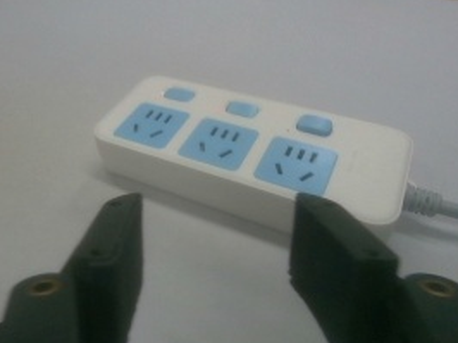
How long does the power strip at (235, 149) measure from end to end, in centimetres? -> Around 16.3 centimetres long.
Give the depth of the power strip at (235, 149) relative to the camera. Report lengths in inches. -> I'd say 7.7 inches.
